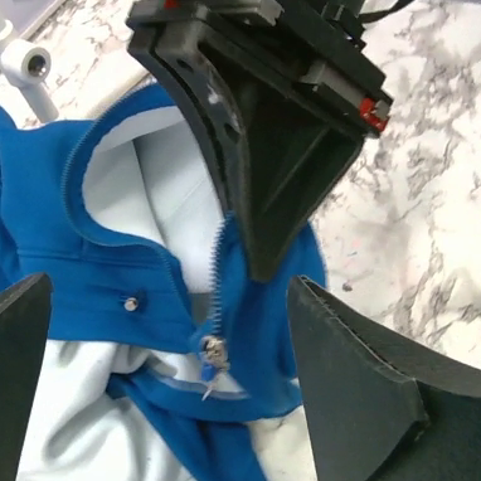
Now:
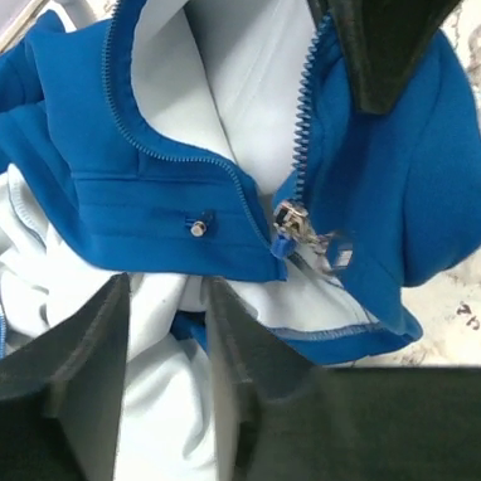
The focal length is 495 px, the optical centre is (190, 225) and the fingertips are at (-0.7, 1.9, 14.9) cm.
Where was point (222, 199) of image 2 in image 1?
[153, 280]
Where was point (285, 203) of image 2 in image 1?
[208, 336]
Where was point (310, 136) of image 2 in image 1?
[221, 289]
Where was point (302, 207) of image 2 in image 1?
[221, 337]
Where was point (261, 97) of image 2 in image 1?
[194, 217]
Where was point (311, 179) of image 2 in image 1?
[225, 318]
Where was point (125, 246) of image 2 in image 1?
[64, 316]
